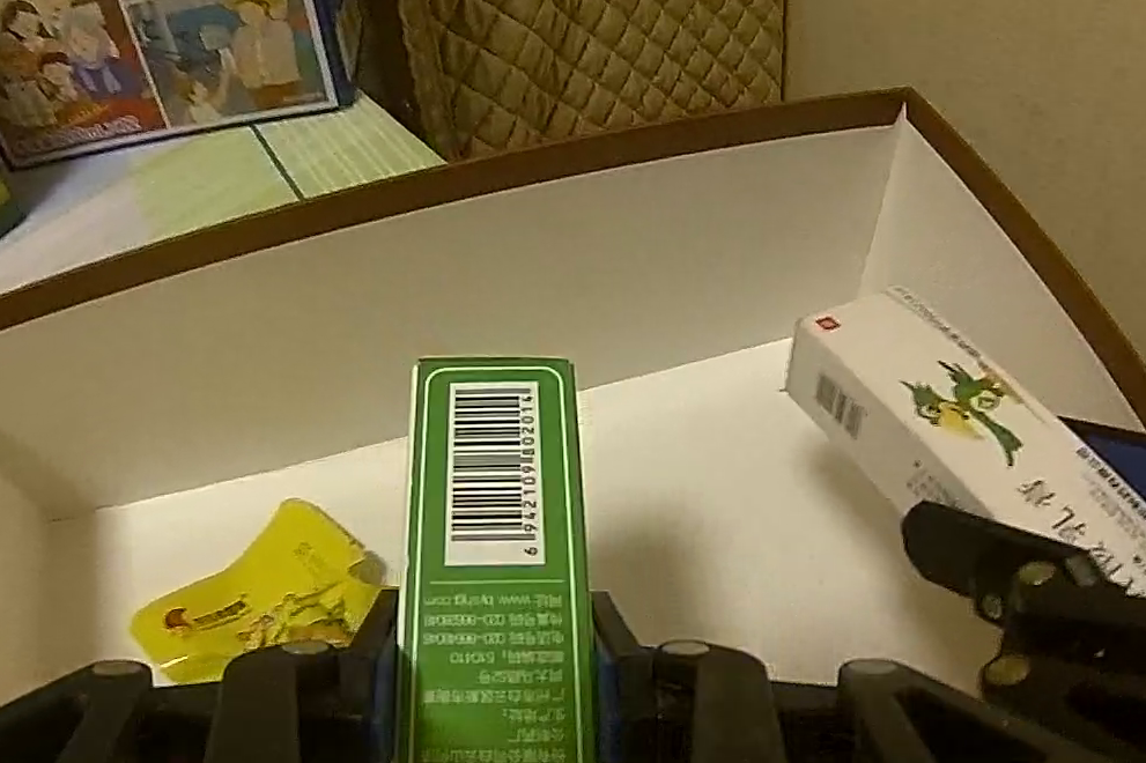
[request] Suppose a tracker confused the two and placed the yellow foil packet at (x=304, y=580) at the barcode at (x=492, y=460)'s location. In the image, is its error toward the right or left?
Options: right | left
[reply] right
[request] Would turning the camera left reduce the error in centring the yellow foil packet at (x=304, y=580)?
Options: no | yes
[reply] yes
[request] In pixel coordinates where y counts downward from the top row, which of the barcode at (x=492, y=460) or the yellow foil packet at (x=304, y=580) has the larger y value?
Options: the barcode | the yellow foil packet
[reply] the yellow foil packet
